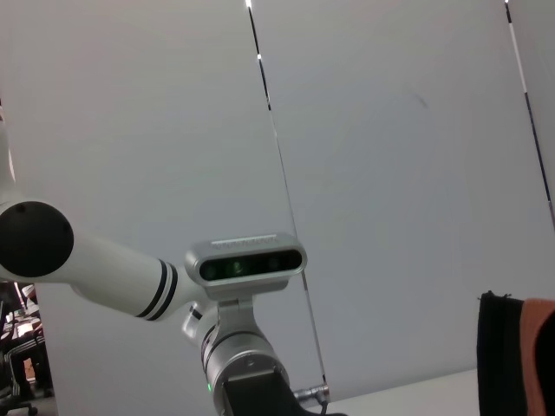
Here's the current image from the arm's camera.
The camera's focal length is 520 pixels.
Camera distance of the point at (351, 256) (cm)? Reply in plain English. The range from the camera to the point at (351, 256) is 81.3 centimeters.
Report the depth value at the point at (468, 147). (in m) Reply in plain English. The camera sees the point at (468, 147) at a depth of 0.834 meters.
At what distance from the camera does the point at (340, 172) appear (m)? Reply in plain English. The distance from the camera to the point at (340, 172) is 0.818 meters.
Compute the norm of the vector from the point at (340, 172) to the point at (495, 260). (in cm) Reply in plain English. The point at (340, 172) and the point at (495, 260) sit about 28.0 centimeters from each other.
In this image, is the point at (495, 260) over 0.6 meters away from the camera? Yes
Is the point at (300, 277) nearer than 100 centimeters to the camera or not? Yes
